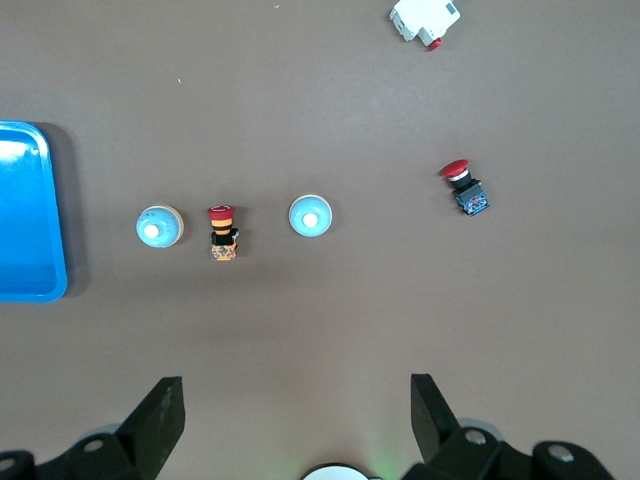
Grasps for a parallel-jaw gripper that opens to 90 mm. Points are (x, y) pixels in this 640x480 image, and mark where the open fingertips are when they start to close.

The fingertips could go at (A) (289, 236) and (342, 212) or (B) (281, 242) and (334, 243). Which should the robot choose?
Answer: A

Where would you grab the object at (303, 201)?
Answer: [[282, 211], [337, 216]]

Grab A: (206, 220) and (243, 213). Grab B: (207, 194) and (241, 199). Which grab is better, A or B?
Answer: A

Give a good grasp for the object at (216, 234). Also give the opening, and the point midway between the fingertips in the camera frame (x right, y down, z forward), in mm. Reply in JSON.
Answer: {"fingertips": [[206, 232], [246, 230]], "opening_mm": 59, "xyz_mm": [-144, -15, 582]}

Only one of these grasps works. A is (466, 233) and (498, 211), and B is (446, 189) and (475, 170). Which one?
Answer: B

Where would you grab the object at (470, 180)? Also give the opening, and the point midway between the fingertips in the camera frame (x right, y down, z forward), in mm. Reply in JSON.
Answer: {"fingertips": [[447, 197], [481, 176]], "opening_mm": 57, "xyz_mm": [210, -81, 573]}

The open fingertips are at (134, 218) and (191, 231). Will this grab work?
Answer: Yes

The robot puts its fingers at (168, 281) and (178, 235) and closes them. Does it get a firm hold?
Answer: No

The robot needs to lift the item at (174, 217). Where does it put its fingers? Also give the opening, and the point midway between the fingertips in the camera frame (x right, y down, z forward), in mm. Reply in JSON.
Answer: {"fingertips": [[147, 201], [177, 248]], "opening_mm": 81, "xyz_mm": [-237, -24, 574]}

